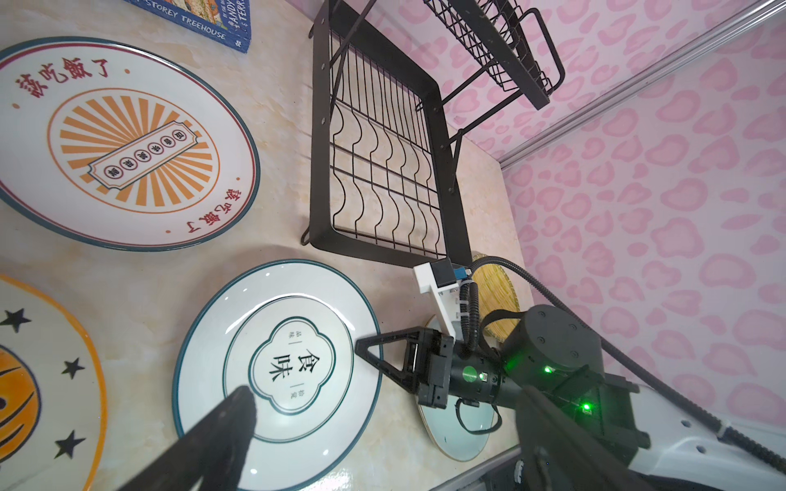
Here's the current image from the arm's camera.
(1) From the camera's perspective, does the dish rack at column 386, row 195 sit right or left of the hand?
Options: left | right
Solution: right
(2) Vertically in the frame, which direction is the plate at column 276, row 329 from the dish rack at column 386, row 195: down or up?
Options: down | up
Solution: down
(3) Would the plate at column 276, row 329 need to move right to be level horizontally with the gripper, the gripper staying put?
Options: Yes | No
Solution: Yes
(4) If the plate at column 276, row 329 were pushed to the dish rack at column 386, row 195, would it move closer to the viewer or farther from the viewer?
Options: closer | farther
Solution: farther
